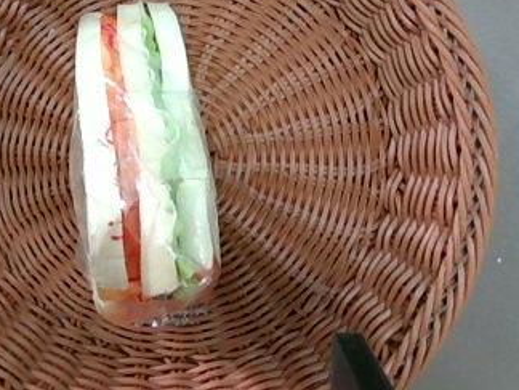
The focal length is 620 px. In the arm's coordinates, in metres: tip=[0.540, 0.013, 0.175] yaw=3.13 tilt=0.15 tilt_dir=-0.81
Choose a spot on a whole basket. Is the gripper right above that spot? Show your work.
Whole basket: at (340, 79)
Where the gripper would land: (171, 258)
Error right in the image ≈ 0.072 m
Error up in the image ≈ 0.062 m
Image right, in the arm's axes = (cos(yaw), sin(yaw)) = (cos(3.13), sin(3.13)) = (-1.000, 0.012)
Image up, in the arm's axes = (-sin(yaw), cos(yaw)) = (-0.012, -1.000)
Move = error right × image right + error up × image up = 0.072 × (-1.000, 0.012) + 0.062 × (-0.012, -1.000) = (-0.073, -0.061) m
Goal = tip + move = (0.540, 0.013) + (-0.073, -0.061) = (0.467, -0.048) m
Length of the move = √((-0.073)² + (-0.061)²) = 0.095 m
Lined up (within 0.02 m)? 0.095 ≥ 0.02, so no
